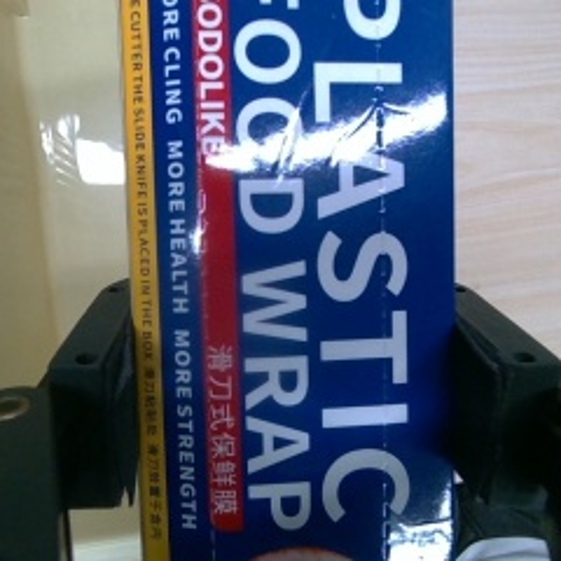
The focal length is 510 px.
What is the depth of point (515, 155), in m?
0.367
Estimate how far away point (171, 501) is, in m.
0.082
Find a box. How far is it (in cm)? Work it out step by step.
Pixel: (291, 120)
Edge pixels: (134, 280), (452, 280)
Apparent size = 452 − 134 = 318 px
Real size ≈ 5.2 cm
Depth = focal length × real size ÷ apparent size = 510 × 5.2 ÷ 318 = 8.3 cm
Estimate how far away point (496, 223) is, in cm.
37.2
